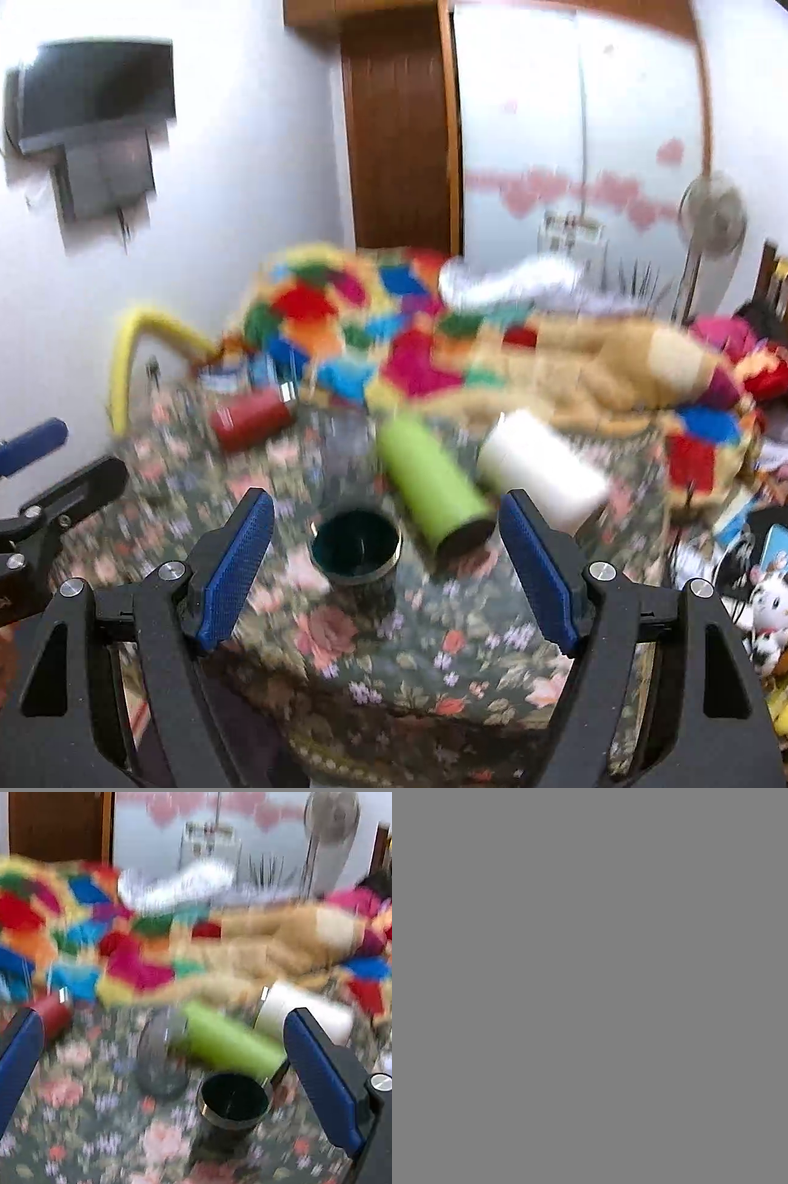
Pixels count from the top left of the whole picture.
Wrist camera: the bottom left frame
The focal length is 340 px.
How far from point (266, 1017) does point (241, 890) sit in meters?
0.674

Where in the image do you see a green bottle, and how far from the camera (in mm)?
(227,1037), 434 mm

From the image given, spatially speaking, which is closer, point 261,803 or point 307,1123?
point 307,1123

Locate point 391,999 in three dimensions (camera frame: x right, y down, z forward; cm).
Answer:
(52.8, 5.5, 81.9)

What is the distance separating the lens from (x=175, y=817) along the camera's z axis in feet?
6.746

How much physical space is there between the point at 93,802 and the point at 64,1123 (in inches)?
107.39

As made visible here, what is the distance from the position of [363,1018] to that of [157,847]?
6.268 ft

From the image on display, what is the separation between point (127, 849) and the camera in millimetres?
2129

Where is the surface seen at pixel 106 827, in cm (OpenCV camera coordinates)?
(-57.3, -103.3, 198.2)

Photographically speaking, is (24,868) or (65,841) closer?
(24,868)

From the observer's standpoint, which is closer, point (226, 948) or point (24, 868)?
point (226, 948)

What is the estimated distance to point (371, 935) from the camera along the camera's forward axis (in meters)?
0.887

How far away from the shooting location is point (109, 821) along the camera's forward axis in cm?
196.6

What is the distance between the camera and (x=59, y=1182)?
297 mm

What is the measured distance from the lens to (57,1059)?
43.8 centimetres

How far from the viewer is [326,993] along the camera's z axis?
706 millimetres

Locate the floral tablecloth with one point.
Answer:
[74, 1124]

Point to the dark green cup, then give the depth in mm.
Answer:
[233, 1109], 361 mm

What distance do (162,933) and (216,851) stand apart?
1176 mm

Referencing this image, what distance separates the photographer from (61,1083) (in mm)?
407
